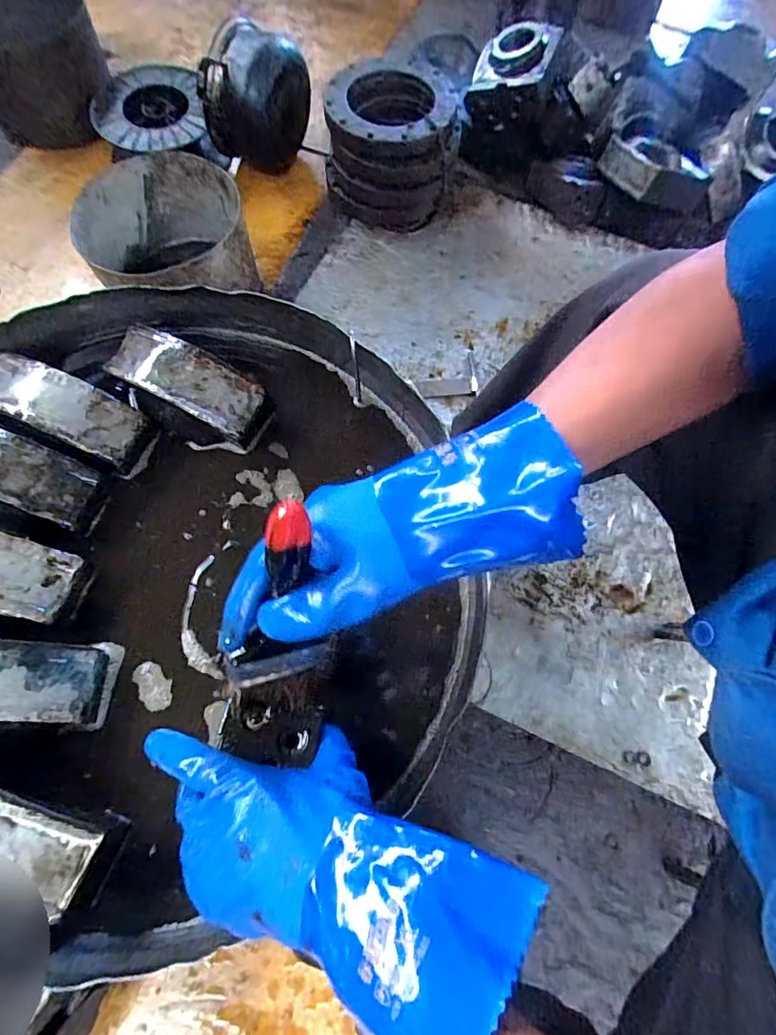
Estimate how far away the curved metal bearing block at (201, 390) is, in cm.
48.7
